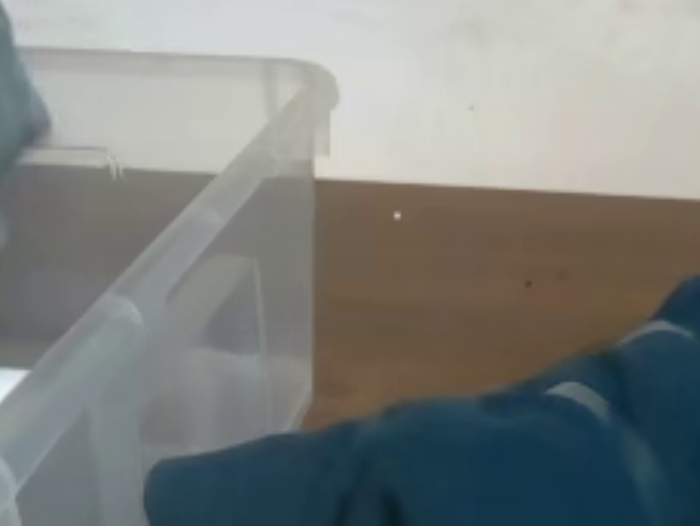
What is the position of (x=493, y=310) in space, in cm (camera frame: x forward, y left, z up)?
(49.3, -7.3, -2.4)

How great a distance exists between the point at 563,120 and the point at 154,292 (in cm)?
41.4

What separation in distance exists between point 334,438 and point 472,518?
4.3cm

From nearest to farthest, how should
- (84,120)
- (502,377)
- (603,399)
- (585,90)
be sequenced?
(603,399), (84,120), (502,377), (585,90)

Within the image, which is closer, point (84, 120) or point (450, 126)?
point (84, 120)

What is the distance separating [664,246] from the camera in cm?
54.6

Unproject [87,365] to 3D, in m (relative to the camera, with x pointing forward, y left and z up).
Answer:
(0.214, 0.053, -0.021)

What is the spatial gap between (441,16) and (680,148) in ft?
0.538

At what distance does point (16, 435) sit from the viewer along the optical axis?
0.627 ft

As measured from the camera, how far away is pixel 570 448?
228 millimetres

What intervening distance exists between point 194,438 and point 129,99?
161mm

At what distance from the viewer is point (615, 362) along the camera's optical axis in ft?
0.879

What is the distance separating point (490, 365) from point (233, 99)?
0.540 ft

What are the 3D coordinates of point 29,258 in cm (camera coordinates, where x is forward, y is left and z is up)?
(45.1, 13.4, 0.1)

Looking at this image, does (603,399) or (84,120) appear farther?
(84,120)

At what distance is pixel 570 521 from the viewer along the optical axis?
0.214 m

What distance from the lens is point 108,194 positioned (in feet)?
1.388

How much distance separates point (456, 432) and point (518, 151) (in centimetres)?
41.7

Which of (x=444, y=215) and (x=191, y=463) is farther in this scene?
(x=444, y=215)

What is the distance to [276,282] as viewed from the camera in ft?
1.129

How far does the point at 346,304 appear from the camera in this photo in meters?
0.508

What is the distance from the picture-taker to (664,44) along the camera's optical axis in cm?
56.8

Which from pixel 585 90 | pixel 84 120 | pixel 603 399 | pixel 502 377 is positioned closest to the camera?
pixel 603 399
